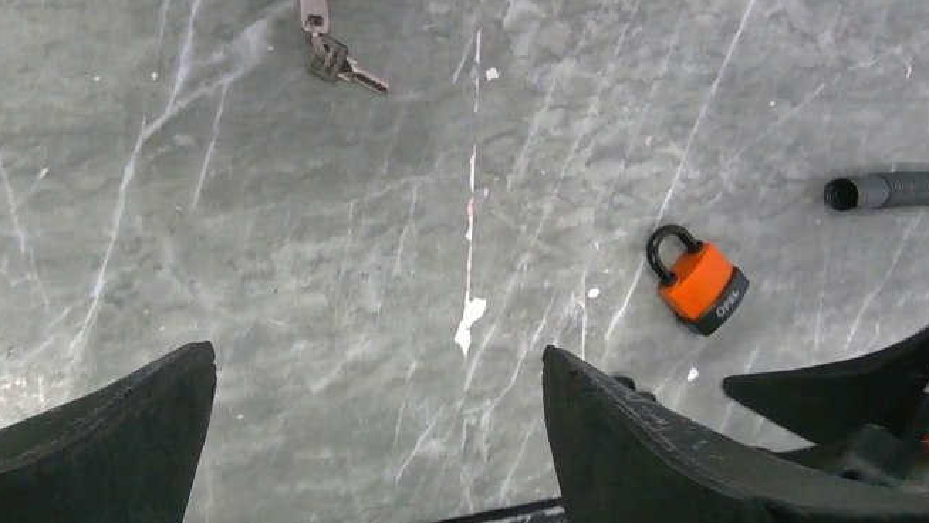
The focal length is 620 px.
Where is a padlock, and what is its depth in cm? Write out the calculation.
Location: (696, 279)
Edges: (665, 301), (717, 249)
Size in pixels = √((717 - 665)² + (301 - 249)²) = 74 px
Actual size ≈ 4.5 cm
Distance from the camera = focal length × actual size / size in pixels = 620 × 4.5 / 74 = 37.7 cm
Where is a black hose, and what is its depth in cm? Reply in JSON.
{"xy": [924, 191], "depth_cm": 42.5}
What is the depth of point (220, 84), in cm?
27.4
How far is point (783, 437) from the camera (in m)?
0.457
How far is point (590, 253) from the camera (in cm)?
36.2
